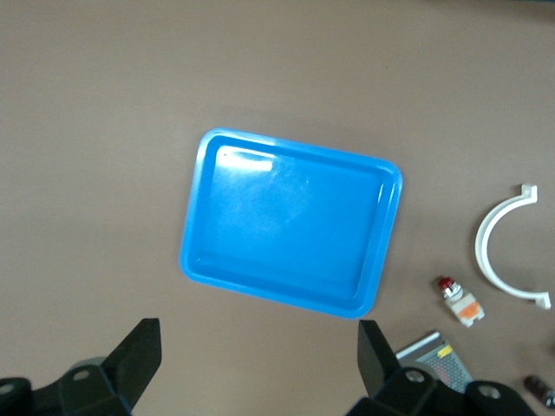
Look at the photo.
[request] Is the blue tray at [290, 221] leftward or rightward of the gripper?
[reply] For the blue tray at [290, 221], it's right.
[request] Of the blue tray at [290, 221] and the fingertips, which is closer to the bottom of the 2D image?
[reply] The fingertips are nearer the bottom of the 2D image than the blue tray at [290, 221].
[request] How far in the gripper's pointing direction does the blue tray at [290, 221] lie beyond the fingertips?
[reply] 16.3 in or so.
